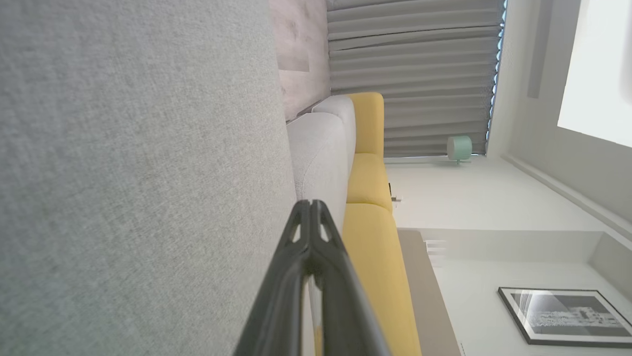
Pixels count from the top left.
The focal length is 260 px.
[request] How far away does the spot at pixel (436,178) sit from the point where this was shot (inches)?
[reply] 114.7 in
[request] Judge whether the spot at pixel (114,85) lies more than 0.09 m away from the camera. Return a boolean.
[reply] True
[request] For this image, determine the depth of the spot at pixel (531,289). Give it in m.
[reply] 1.667 m
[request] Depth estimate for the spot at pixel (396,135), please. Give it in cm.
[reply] 365.7 cm
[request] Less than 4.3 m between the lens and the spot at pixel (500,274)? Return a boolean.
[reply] True
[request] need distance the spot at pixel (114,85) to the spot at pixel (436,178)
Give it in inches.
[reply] 123.6 in
